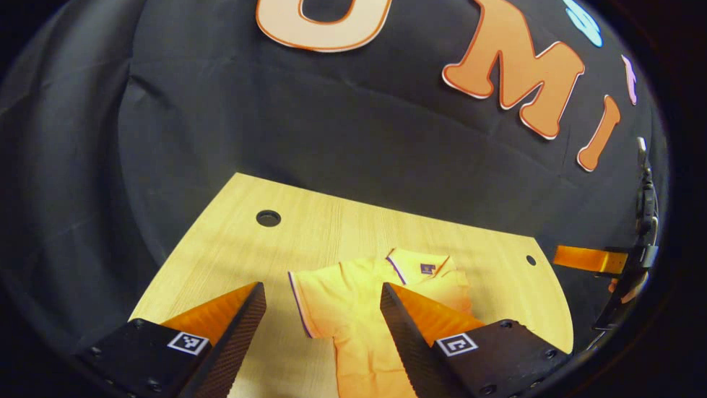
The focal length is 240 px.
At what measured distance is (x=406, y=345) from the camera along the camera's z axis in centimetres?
9.3

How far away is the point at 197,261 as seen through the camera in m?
0.336

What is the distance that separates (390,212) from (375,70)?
416mm

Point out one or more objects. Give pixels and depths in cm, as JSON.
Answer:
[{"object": "shirt", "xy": [359, 327], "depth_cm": 33.4}]

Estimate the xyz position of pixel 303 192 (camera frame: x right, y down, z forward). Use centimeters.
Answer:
(-13.4, -2.0, 61.1)

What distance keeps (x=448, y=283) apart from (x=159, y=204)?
2.612ft

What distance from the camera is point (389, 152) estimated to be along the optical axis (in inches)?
21.35

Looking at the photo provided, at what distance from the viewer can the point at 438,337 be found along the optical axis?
0.083 metres

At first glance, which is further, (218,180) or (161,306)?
(218,180)

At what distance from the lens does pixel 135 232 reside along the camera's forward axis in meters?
0.464

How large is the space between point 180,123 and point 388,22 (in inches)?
21.43

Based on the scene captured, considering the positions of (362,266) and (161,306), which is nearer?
(161,306)

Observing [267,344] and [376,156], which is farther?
[376,156]

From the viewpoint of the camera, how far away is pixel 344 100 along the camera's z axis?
462 mm

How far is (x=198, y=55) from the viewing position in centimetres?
34.0

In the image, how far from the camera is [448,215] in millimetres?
666

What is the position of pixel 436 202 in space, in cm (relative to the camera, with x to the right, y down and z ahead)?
(24.0, 1.3, 63.6)

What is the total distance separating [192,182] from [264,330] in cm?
49.7
